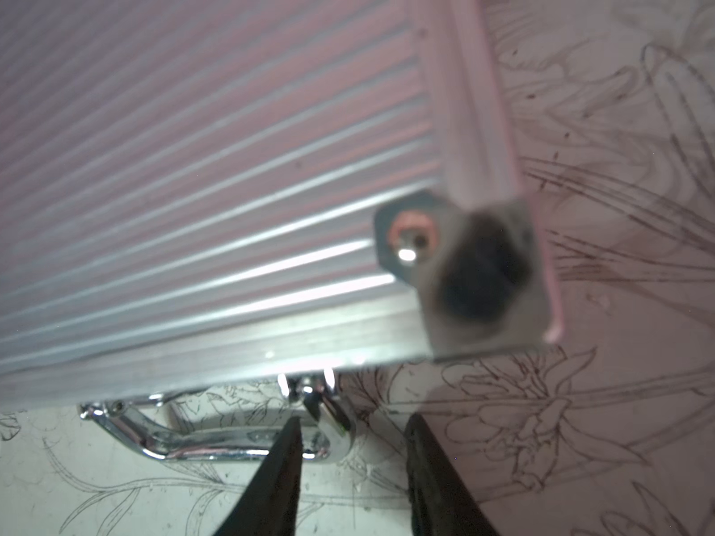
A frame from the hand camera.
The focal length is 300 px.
Which side would I find the bent chrome handle at (234, 443) on relative to my fingers, left or right?
Left.
What's the distance to the bent chrome handle at (234, 443) from the camera position?
5 in.
